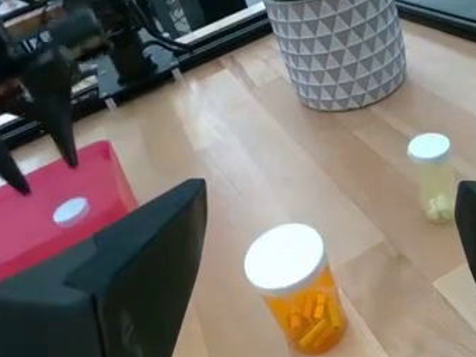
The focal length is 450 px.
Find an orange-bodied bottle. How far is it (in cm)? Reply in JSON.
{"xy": [294, 286], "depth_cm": 22.9}
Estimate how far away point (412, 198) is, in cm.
34.6
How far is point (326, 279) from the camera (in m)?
0.25
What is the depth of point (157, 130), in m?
0.58
